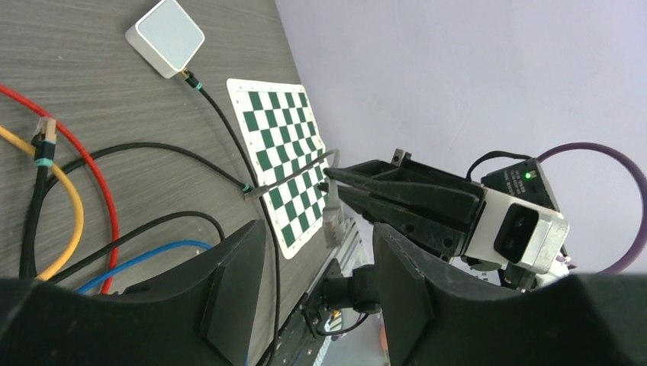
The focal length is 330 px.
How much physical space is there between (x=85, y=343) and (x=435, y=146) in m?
0.867

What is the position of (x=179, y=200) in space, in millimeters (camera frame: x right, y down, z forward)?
(-182, 21, 415)

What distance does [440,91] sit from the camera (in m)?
0.796

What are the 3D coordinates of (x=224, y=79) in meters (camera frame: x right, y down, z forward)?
(-0.167, -0.176, 0.555)

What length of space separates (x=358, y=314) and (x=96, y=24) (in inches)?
28.89

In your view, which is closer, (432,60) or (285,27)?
(432,60)

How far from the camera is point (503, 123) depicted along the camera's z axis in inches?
30.63

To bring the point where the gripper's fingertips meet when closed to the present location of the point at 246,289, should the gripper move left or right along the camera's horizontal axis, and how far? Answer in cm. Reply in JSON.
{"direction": "left", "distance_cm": 2.2}

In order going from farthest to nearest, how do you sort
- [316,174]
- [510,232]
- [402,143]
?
[402,143] → [316,174] → [510,232]

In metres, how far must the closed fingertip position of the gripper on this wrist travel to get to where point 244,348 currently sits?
0.060

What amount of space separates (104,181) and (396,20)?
708 millimetres

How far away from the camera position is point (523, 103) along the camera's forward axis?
753 mm

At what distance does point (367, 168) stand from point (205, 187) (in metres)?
0.258

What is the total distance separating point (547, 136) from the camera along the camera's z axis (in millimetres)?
759

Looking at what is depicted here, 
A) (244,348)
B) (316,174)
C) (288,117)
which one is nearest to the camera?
(244,348)

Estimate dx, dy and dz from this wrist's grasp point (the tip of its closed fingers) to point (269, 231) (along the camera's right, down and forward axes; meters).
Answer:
(-0.091, 0.065, 0.426)

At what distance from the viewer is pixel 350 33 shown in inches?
31.95

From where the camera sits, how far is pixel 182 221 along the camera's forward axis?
1.350 ft

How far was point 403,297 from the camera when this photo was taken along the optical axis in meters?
0.088

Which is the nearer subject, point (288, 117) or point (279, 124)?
point (279, 124)

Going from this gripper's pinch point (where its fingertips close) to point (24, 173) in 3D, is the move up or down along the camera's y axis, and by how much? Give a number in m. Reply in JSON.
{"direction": "up", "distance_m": 0.027}

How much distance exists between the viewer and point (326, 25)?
0.822 meters

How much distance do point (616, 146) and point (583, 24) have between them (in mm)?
278

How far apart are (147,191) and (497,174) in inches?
14.91

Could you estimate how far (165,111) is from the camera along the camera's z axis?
42.7 centimetres

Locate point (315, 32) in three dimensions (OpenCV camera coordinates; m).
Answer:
(-0.020, -0.385, 0.834)

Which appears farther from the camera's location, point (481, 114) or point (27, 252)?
point (481, 114)
